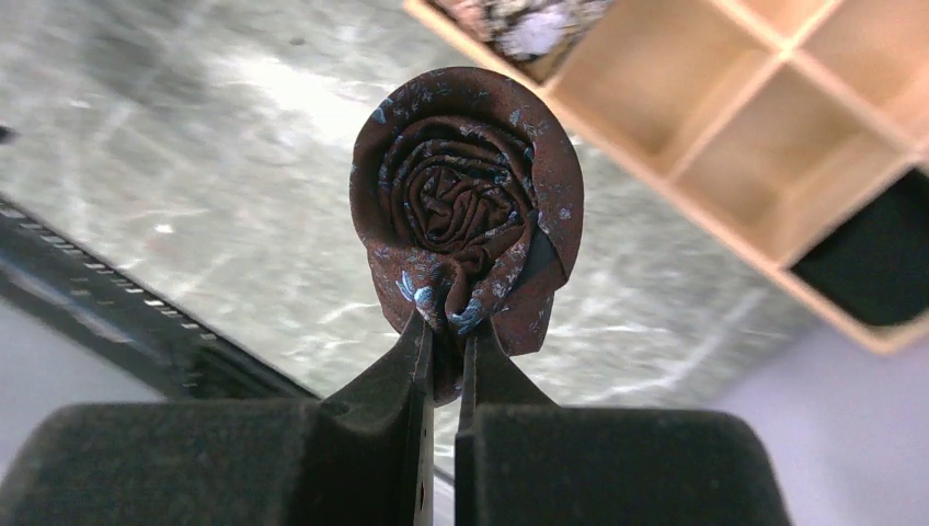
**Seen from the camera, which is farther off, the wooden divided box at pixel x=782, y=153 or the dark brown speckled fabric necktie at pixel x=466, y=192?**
wooden divided box

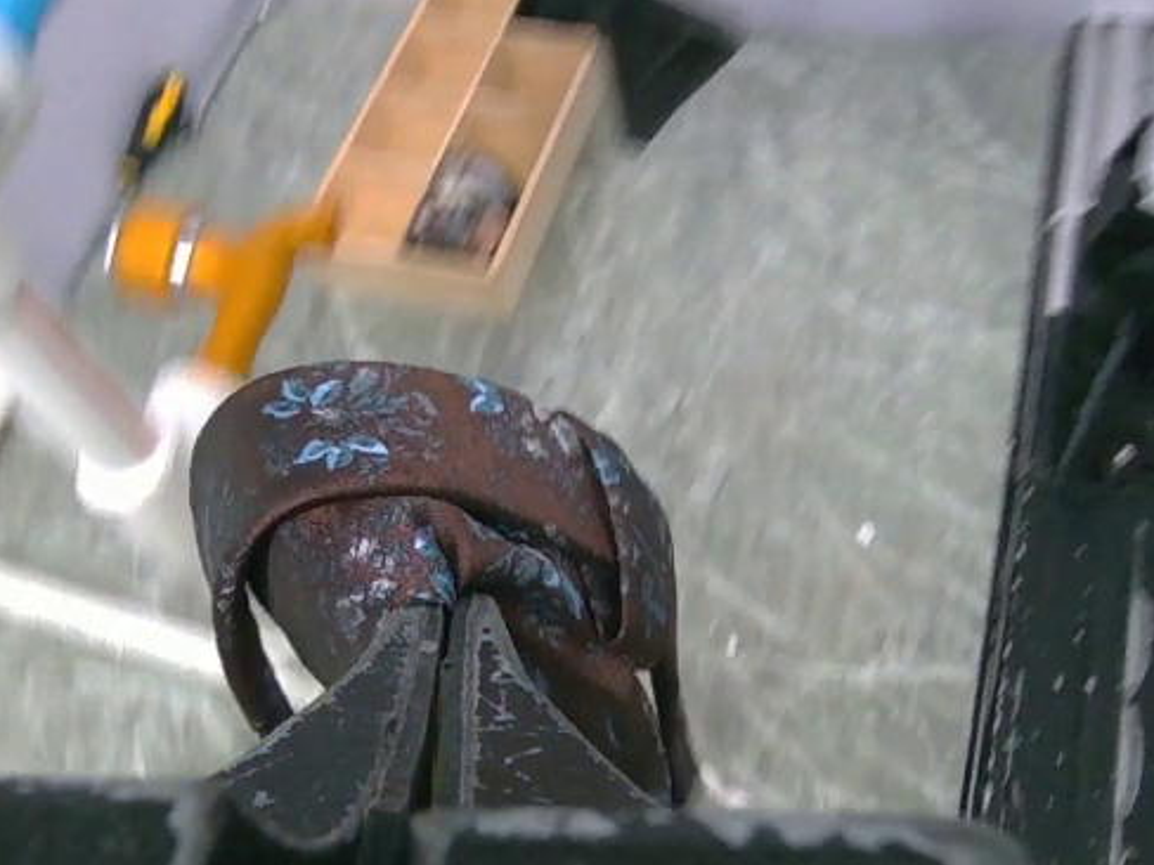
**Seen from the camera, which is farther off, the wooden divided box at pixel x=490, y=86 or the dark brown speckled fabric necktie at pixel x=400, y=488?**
wooden divided box

